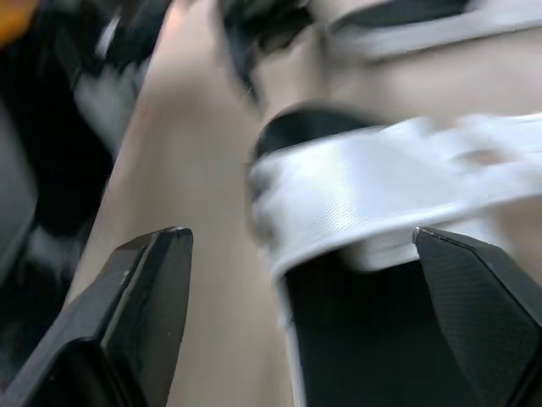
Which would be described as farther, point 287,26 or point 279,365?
point 287,26

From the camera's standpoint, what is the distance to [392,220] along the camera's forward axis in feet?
0.37

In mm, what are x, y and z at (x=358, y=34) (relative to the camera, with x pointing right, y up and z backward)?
(81, 156, -299)

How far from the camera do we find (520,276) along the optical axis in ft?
0.22

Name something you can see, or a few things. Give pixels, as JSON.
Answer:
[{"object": "sandal", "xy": [365, 186]}]

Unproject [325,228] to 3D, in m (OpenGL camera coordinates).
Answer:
(0.020, -0.008, -0.122)

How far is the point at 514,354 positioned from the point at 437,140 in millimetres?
115

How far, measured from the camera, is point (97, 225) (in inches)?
9.42

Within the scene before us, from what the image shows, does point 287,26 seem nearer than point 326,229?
No

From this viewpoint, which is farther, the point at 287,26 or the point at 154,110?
the point at 154,110

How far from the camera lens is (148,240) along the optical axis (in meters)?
0.08

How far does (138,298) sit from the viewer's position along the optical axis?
61 mm

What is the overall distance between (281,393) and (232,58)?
8.45 inches

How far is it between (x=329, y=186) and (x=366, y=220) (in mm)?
28

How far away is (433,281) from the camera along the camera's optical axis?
9.1 centimetres

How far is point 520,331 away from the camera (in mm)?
60

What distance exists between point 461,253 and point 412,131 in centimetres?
10.4

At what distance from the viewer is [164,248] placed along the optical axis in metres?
0.07
